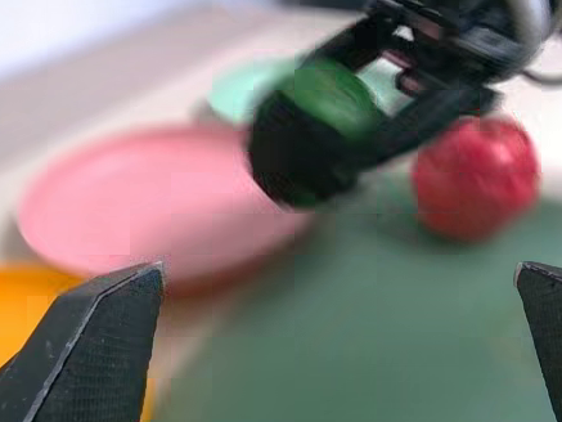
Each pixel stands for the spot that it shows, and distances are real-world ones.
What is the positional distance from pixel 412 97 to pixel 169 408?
16.9 centimetres

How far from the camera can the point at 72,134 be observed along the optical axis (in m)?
0.47

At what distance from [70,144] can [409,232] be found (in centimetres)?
30.5

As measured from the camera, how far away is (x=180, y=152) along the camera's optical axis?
0.41 meters

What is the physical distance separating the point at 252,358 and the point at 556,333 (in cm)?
17.3

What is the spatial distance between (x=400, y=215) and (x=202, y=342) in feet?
0.52

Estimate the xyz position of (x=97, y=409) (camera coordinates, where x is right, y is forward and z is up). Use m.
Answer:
(-0.026, 0.070, -0.028)

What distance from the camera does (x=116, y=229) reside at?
0.33 meters

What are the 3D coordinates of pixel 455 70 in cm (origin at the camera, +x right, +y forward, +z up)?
(7.7, 22.6, 6.2)

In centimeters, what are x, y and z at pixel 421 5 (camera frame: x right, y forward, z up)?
(6.3, 23.1, 9.3)

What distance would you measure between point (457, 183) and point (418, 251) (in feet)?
0.16

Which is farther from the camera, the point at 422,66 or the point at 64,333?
the point at 422,66

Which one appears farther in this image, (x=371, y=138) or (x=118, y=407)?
(x=371, y=138)

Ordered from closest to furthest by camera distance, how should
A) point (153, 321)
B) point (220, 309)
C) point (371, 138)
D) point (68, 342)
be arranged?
point (68, 342)
point (153, 321)
point (371, 138)
point (220, 309)

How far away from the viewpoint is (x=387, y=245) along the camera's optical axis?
308mm

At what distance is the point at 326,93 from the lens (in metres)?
0.21

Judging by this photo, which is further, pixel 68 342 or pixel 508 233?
pixel 508 233

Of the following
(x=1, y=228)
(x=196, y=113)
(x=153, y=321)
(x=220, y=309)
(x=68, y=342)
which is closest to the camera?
(x=68, y=342)

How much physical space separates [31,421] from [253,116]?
0.18 meters

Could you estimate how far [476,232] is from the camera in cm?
29.1

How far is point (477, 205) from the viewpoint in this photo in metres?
0.28

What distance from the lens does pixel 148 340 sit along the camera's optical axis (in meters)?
0.09

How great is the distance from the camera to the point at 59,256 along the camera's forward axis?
29.7 cm
